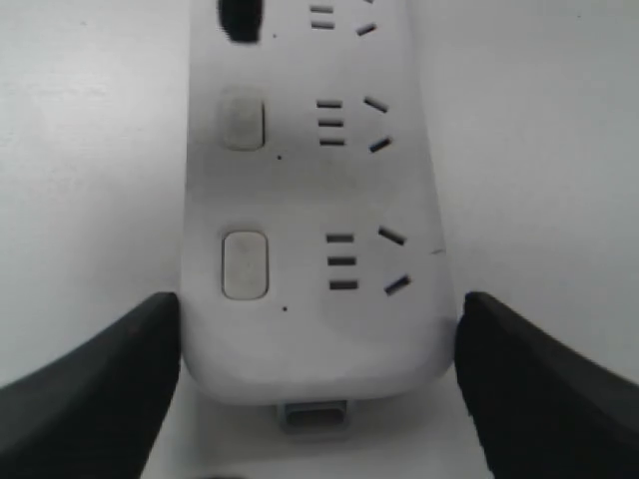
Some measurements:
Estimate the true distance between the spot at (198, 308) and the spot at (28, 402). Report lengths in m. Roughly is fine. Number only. 0.05
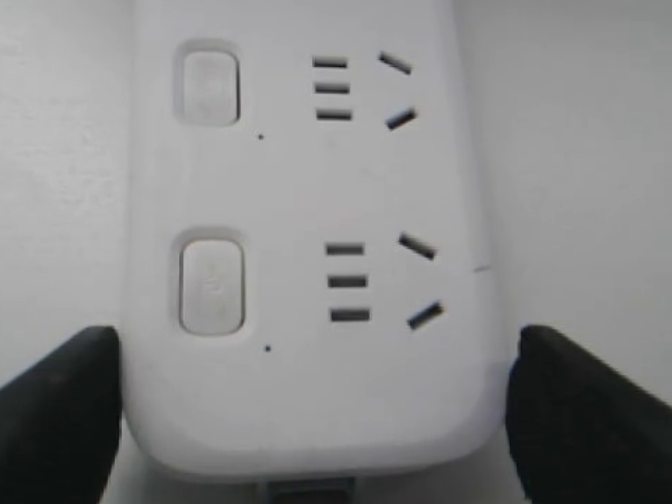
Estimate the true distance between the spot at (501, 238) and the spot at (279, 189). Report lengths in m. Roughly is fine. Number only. 0.07
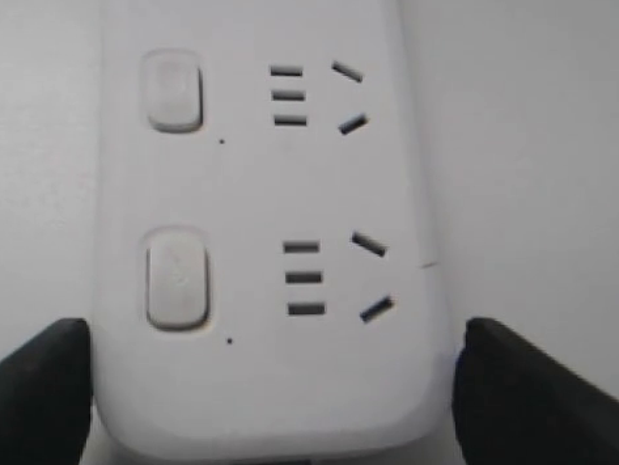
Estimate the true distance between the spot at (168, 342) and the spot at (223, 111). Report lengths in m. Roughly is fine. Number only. 0.05
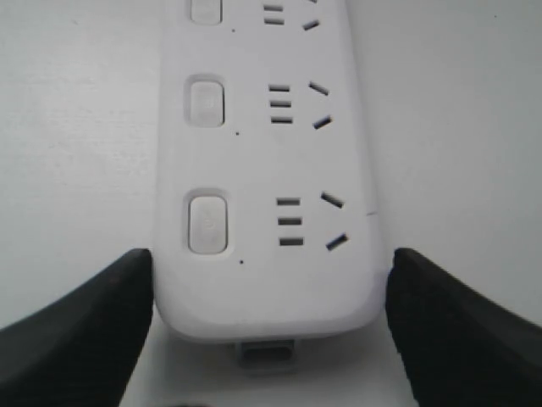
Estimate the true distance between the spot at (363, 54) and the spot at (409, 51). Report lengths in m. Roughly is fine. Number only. 0.02
